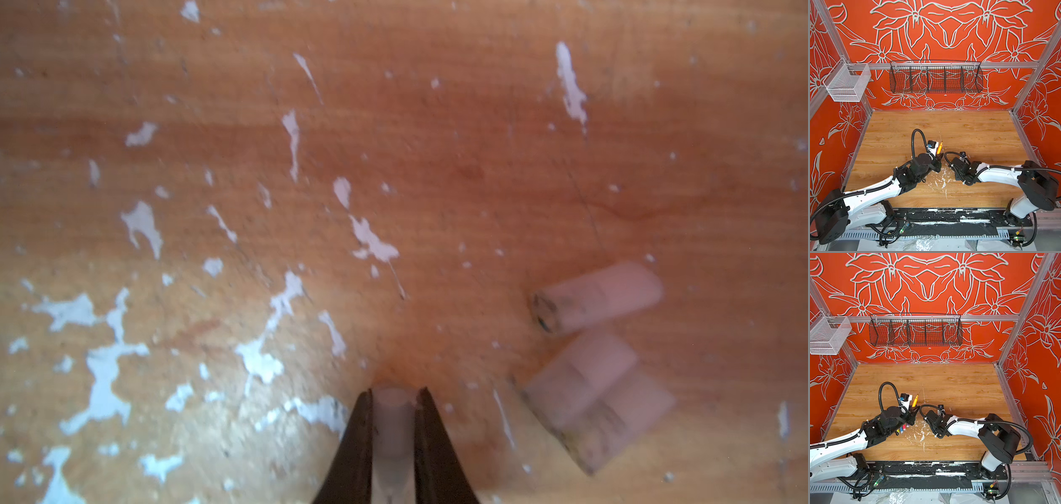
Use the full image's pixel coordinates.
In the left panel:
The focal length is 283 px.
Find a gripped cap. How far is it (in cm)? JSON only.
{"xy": [393, 431], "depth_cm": 9.5}
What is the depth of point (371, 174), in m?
0.101
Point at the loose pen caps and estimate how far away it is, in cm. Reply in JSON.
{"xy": [599, 296], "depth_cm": 9.4}
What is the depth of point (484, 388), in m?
0.101
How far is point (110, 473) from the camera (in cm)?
9.7
